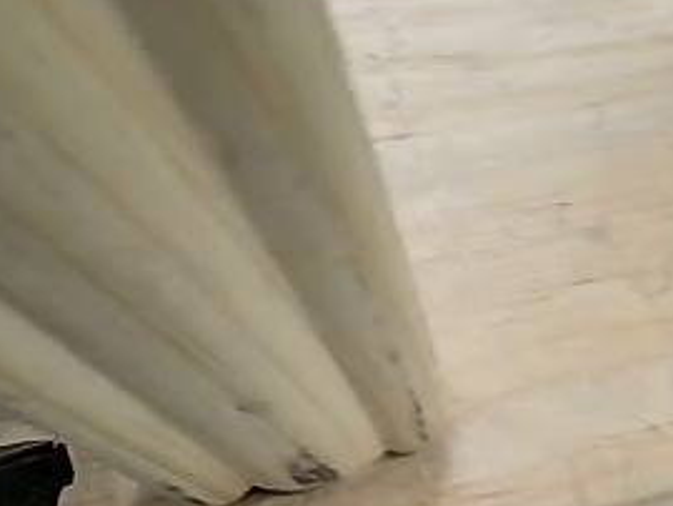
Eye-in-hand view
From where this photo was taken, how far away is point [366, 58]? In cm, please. ~17.5cm
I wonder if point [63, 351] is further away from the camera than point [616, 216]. No
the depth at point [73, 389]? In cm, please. ~7.8cm
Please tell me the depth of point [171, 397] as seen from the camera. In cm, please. ~8.2cm
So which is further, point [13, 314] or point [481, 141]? Point [481, 141]
